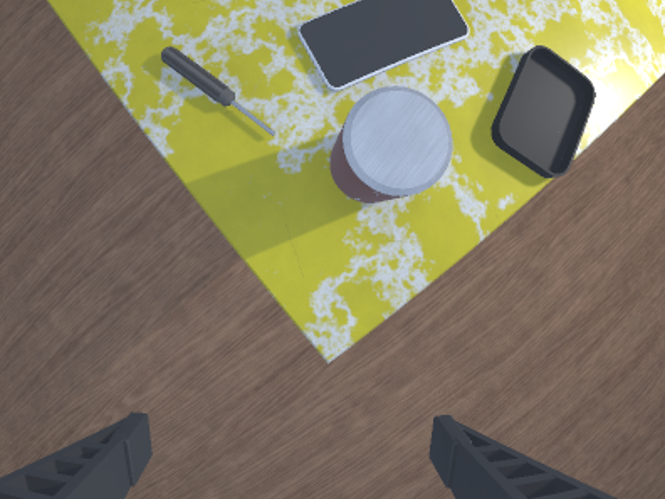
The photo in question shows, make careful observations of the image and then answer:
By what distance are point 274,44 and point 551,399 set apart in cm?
122.7

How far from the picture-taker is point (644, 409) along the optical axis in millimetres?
1195

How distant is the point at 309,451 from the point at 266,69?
1026mm

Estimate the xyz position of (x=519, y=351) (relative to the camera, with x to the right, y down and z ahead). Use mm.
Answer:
(520, 278, 1138)

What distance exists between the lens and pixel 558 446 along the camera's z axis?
1174 millimetres

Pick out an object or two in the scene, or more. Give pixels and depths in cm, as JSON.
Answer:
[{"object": "screwdriver", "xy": [205, 81], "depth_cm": 34.1}, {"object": "phone", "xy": [382, 32], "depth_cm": 35.5}, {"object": "can", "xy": [390, 147], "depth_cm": 24.9}, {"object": "tray", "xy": [544, 113], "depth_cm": 37.6}]

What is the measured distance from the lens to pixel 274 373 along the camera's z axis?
1092 millimetres

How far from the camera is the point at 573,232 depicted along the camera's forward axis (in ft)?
3.70

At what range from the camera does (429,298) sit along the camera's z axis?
110.8 centimetres

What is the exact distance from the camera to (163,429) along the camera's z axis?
1.08 metres

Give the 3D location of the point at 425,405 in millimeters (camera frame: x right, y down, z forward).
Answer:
(253, 416, 1128)

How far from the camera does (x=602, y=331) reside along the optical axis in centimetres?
115.7

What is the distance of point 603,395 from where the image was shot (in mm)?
1174

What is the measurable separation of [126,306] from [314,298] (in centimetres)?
85.6

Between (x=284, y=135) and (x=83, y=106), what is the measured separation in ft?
3.07
